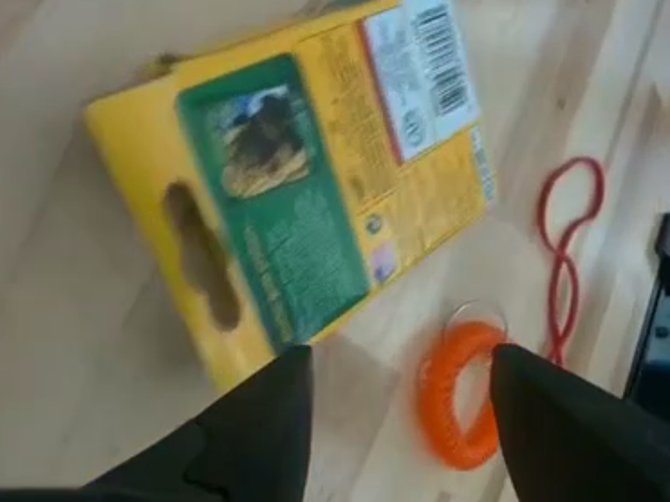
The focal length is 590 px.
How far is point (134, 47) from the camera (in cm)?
11.4
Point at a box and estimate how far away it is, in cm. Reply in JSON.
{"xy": [293, 150], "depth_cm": 13.1}
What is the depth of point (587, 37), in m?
0.252
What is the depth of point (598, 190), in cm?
27.2
